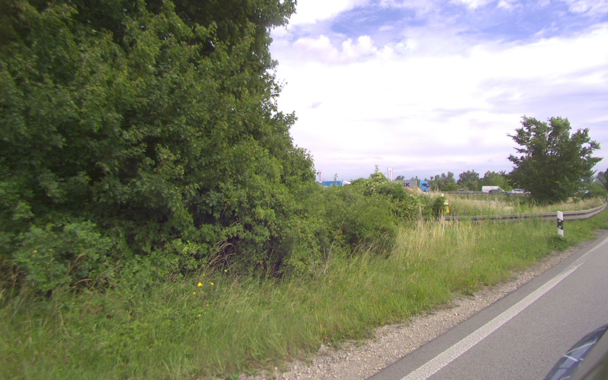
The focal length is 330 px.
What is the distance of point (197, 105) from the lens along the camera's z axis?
4.99 meters

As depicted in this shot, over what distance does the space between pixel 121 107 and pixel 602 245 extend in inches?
454

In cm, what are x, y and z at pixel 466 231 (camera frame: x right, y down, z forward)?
(500, 122, 1030)

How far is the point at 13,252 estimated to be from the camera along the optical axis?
388 centimetres

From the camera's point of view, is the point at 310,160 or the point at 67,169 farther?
the point at 310,160

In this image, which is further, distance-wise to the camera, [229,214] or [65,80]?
[229,214]

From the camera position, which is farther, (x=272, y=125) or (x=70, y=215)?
(x=272, y=125)

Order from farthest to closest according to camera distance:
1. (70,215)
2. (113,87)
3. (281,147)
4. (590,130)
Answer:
1. (590,130)
2. (281,147)
3. (70,215)
4. (113,87)

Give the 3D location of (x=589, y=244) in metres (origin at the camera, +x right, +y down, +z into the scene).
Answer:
(7.88, 1.44, 9.22)

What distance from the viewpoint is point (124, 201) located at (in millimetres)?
4872

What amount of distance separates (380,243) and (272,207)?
126 inches

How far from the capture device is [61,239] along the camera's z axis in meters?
3.87

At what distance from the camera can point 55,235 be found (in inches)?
165

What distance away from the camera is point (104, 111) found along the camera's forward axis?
4.00 meters

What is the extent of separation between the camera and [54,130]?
13.9ft

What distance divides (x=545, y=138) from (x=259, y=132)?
1083 inches

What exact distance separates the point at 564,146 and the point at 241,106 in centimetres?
2938

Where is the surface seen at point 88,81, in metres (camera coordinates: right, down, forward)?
(-2.49, -1.21, 3.87)

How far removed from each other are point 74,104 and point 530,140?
34.1 meters

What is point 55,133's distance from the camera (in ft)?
13.7

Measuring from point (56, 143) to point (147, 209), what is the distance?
1403mm

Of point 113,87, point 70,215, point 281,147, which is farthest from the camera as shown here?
point 281,147

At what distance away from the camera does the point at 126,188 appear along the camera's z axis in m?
4.60
